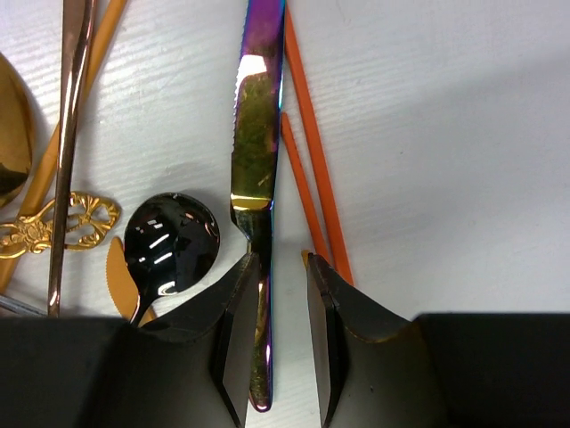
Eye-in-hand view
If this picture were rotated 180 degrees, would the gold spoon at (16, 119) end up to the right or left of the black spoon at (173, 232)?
Right
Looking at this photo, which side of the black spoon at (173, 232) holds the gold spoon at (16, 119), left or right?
Left
